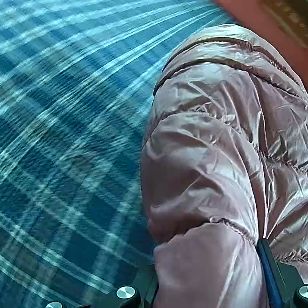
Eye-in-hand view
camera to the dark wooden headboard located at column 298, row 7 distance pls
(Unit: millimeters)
1203
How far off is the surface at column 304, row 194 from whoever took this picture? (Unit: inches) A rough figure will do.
5
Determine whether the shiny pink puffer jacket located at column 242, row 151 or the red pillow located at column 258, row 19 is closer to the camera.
shiny pink puffer jacket
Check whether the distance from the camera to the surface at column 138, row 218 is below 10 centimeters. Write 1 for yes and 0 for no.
0
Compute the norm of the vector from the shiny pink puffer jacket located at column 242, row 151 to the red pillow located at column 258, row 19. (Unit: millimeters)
1230
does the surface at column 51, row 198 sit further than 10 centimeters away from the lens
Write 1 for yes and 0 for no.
1
